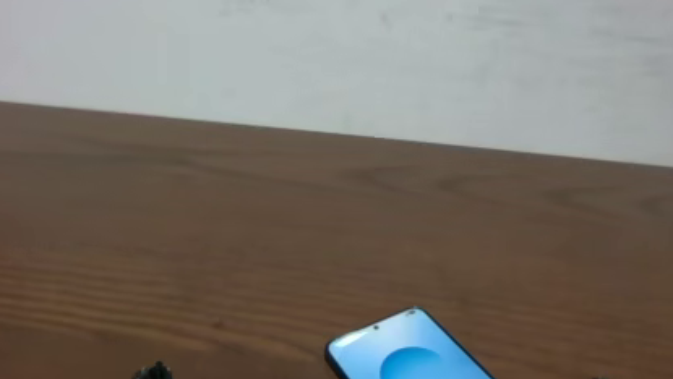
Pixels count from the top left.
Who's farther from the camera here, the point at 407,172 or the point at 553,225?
The point at 407,172

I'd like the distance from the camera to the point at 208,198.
48.0 centimeters

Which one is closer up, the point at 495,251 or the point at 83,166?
The point at 495,251

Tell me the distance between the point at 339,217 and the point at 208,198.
11.9 centimeters

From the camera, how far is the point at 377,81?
58.8 centimeters

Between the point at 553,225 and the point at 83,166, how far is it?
44.6 centimeters

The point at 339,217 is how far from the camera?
46.0 centimeters

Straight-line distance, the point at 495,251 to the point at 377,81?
25.1 centimeters

